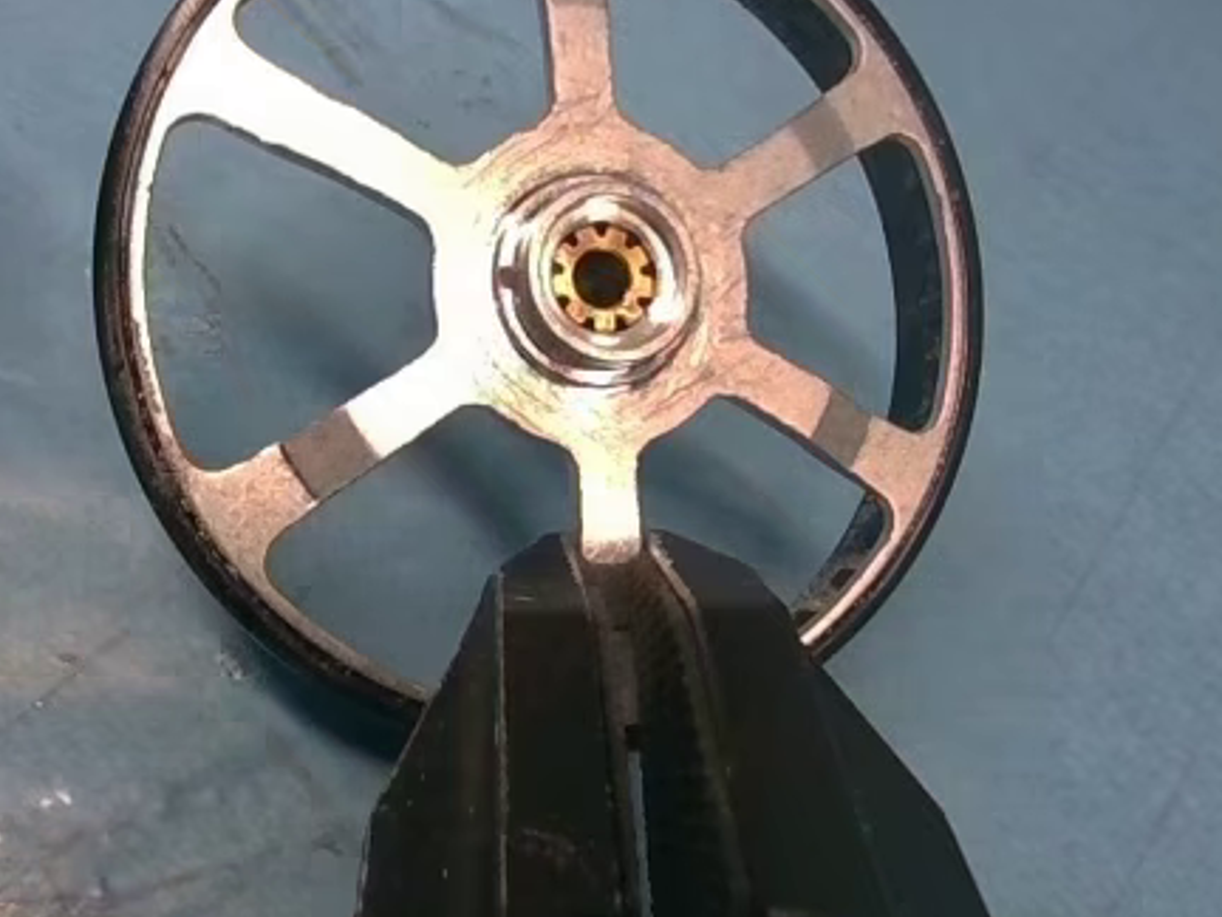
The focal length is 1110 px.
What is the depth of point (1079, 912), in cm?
11.6
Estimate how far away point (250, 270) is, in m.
0.133
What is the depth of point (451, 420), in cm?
12.6
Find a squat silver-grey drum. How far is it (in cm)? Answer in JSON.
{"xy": [589, 250], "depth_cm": 9.8}
